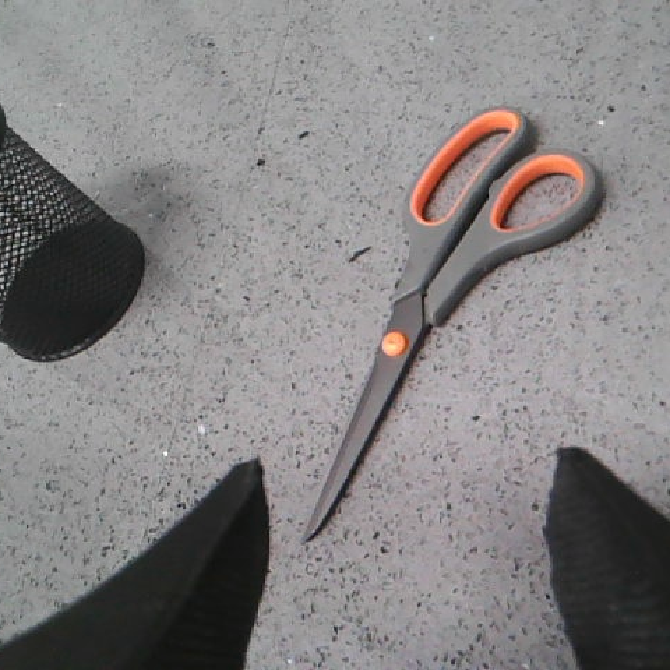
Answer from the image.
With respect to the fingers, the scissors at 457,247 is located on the right.
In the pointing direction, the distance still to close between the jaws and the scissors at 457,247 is 177 millimeters.
